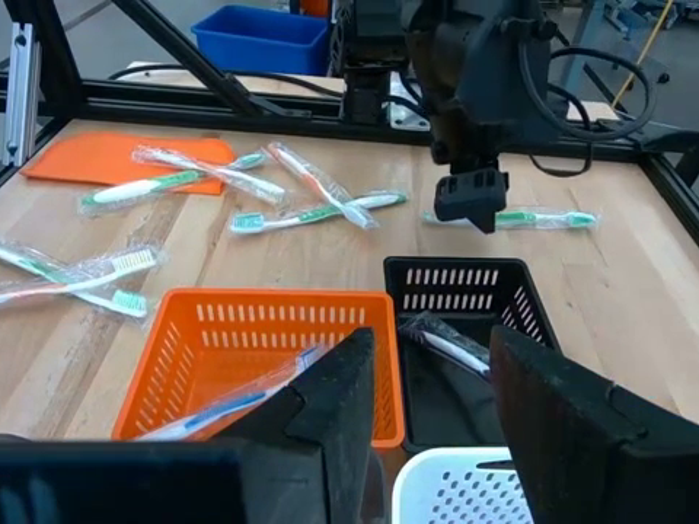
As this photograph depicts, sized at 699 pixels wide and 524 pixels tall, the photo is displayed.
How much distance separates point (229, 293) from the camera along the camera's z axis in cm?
32.5

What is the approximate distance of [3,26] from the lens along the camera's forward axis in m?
2.89

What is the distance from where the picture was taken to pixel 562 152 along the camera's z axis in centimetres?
58.5

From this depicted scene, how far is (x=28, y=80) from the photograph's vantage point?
529 millimetres

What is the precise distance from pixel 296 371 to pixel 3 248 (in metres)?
0.29

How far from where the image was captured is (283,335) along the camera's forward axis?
34.4cm

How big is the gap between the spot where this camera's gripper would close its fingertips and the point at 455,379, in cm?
25.0

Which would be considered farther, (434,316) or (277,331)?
(434,316)

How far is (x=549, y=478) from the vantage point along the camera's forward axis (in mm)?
73

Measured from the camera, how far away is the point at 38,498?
3.7 cm

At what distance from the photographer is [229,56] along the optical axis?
2.03 meters

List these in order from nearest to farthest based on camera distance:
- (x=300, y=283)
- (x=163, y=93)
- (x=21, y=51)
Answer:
(x=300, y=283)
(x=21, y=51)
(x=163, y=93)

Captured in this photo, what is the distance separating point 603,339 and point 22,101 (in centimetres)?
62.6

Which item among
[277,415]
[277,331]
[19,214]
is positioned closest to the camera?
[277,415]

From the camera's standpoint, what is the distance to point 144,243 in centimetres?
43.9

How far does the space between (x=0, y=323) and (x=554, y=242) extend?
1.579 ft

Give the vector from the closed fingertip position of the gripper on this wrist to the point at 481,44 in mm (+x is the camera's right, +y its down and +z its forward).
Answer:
(59, -147, 163)

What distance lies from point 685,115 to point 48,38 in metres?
3.22

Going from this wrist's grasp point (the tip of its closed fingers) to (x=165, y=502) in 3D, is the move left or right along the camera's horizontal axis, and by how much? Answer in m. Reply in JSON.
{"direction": "left", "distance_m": 0.033}

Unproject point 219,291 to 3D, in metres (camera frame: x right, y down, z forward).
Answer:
(-0.087, 0.020, 0.325)

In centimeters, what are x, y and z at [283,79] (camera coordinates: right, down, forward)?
(-9.8, -27.2, 71.0)

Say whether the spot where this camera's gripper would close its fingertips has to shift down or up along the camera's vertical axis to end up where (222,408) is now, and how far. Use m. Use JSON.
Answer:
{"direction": "down", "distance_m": 0.062}

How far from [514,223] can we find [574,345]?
0.514ft

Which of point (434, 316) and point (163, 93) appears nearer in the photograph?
point (434, 316)

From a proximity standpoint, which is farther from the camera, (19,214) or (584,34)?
(584,34)

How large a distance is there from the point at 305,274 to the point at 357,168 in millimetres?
183

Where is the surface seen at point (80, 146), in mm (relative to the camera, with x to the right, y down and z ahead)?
(-301, -130, 550)
